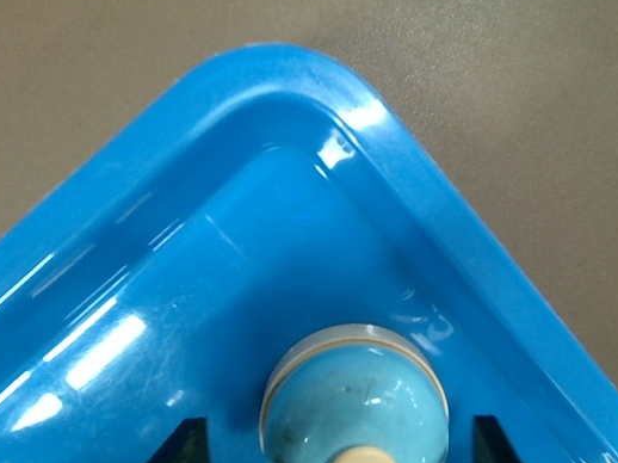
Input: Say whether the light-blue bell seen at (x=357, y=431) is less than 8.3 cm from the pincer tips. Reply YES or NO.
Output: YES
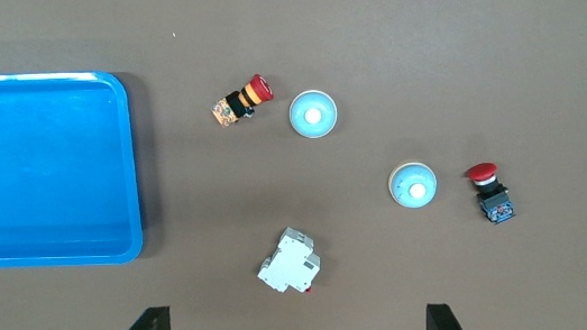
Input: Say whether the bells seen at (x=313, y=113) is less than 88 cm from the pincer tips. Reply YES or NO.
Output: YES
